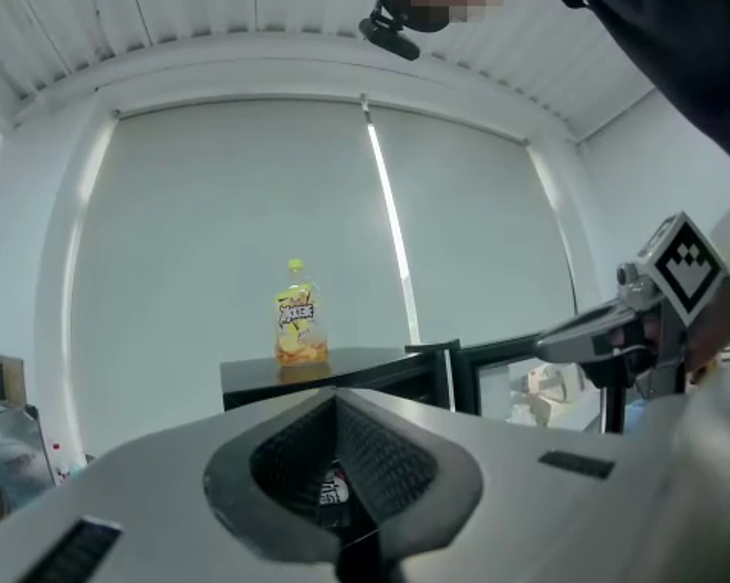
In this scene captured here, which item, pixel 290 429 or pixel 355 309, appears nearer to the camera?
pixel 290 429

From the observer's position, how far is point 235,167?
101.8cm

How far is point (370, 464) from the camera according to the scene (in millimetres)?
81

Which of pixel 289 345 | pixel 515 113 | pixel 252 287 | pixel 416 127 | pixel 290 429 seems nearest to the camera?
pixel 290 429

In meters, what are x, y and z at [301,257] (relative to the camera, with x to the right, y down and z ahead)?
(-0.302, -0.164, 1.062)

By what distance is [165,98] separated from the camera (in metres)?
0.86

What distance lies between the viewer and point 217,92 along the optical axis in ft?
3.24

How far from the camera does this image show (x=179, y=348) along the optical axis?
0.82m

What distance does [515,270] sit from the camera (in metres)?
1.51

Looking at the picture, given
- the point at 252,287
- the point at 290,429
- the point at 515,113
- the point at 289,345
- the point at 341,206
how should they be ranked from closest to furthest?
1. the point at 290,429
2. the point at 289,345
3. the point at 252,287
4. the point at 341,206
5. the point at 515,113

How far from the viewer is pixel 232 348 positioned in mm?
904

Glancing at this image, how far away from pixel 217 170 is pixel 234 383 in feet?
4.01

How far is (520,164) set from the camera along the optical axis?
5.920 feet

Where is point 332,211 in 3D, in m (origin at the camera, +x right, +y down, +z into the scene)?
(-0.166, -0.420, 1.146)

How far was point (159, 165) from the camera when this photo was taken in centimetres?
87.4

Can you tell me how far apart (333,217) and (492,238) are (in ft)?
3.57

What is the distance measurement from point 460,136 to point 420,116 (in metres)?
0.37

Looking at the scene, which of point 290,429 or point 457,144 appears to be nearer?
point 290,429

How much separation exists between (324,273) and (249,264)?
14.14 inches

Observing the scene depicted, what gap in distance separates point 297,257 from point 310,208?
10.92 inches

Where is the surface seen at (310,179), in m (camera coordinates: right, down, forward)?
(-0.285, -0.613, 1.138)

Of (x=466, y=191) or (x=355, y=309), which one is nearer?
(x=355, y=309)

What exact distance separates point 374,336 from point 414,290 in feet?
1.06
